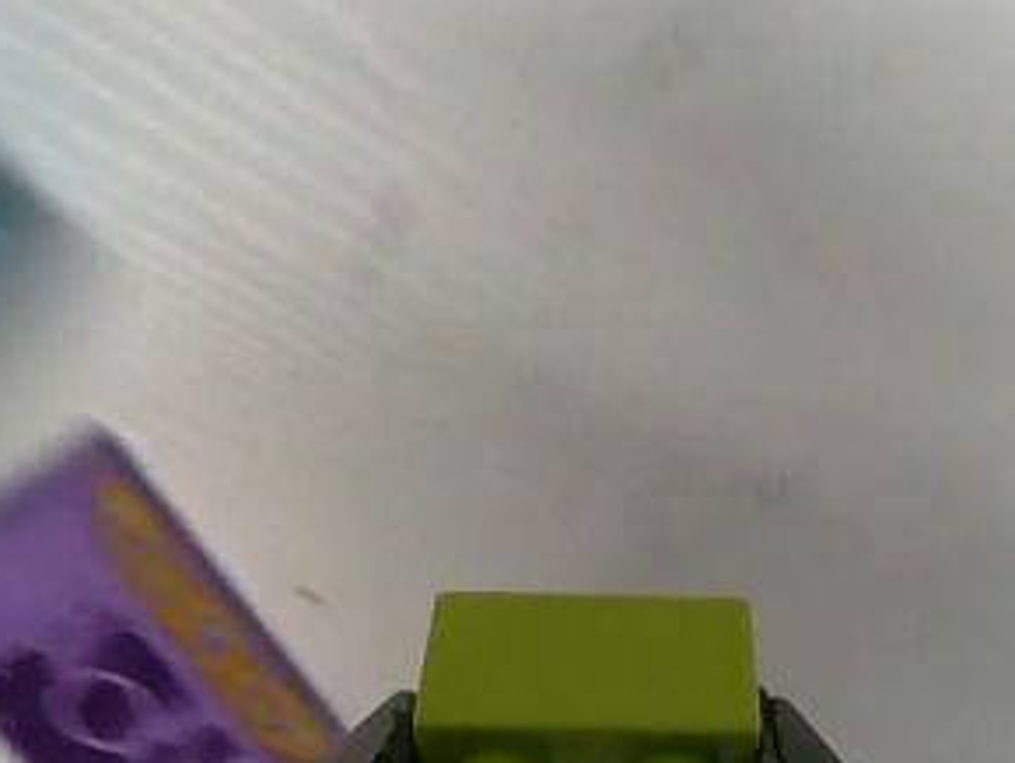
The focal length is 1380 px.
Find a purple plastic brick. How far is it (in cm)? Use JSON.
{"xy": [78, 614], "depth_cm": 18.4}
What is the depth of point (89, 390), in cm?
19.3
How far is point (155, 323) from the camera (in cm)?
18.8
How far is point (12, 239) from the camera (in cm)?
18.3
